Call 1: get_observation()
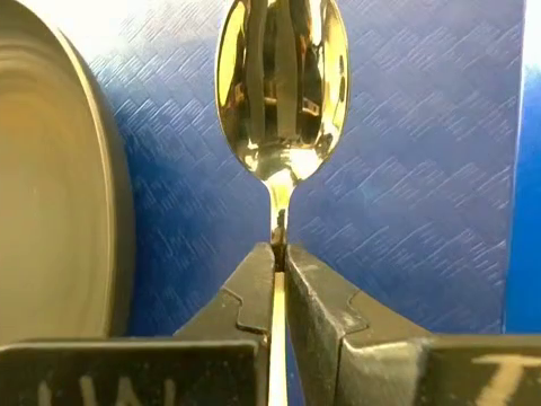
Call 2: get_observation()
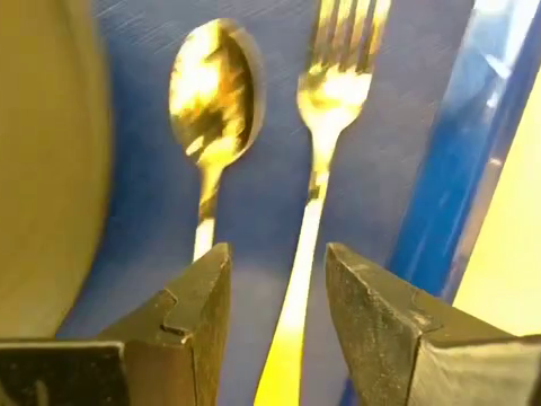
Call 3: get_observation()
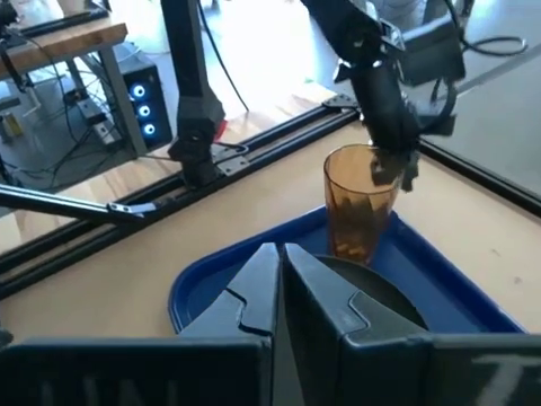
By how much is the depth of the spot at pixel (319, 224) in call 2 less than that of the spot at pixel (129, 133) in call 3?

146.8 cm

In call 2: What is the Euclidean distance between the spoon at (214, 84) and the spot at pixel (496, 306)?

15.9 cm

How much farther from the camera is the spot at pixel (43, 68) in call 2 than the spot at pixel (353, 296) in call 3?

7.8 cm

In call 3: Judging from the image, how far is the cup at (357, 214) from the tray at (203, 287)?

23.6 cm

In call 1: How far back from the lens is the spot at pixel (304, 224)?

14.2 cm

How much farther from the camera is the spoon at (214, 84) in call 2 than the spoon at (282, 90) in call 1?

5.9 cm

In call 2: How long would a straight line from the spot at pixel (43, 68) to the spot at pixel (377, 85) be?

14.4 cm

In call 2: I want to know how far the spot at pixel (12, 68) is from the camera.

15.2 cm

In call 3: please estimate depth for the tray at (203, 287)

51.5 cm

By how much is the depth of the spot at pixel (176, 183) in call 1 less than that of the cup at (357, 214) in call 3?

28.1 cm

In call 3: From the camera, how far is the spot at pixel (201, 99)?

52.5 cm

